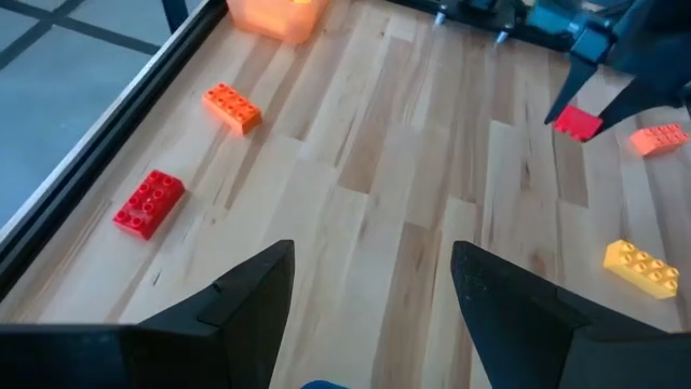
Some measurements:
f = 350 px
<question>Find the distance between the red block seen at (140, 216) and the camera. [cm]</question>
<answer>32.3</answer>
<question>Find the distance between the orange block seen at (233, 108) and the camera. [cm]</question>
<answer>39.5</answer>
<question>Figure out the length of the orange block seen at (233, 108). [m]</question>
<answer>0.067</answer>
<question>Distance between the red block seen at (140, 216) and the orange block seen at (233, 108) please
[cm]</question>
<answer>15.2</answer>
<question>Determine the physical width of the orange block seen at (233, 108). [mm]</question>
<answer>35</answer>
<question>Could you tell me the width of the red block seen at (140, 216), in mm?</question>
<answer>36</answer>
